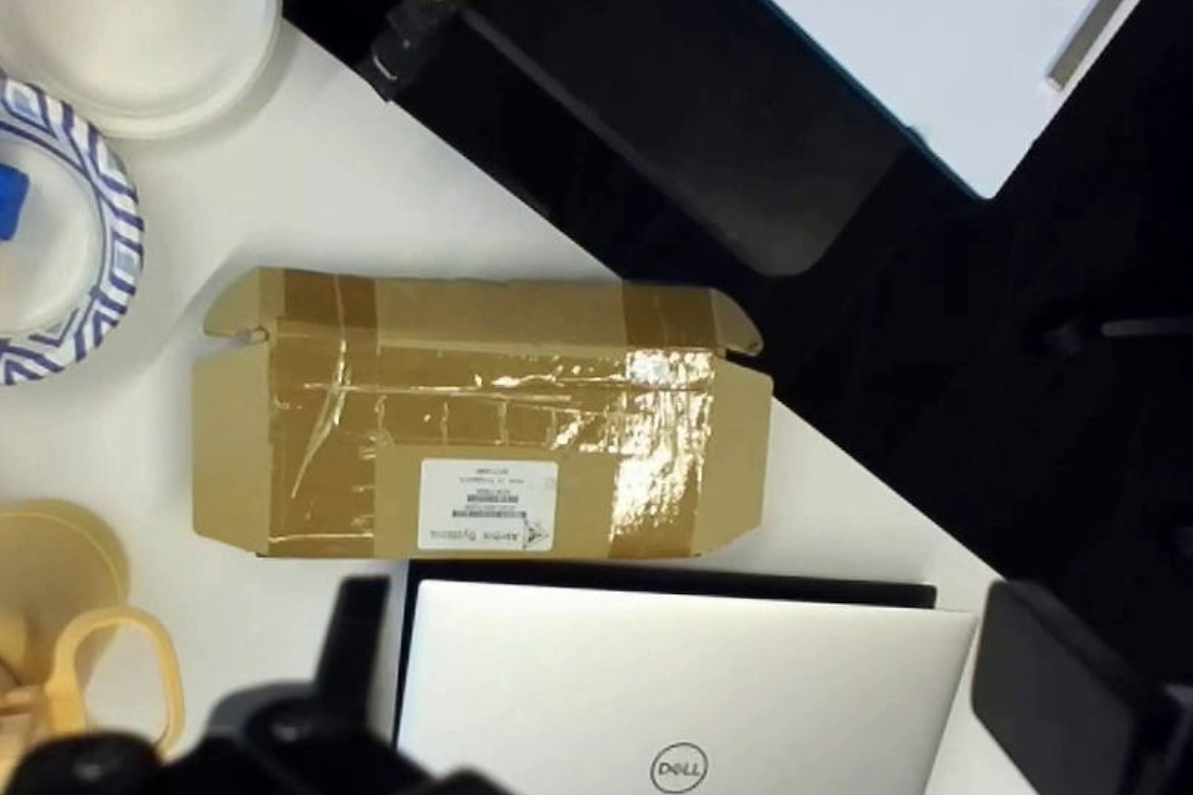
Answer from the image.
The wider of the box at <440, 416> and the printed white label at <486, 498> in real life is the box.
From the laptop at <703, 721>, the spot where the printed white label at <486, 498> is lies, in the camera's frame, 130 millimetres left, 133 millimetres up and 93 millimetres back.
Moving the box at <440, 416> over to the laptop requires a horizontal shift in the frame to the right.
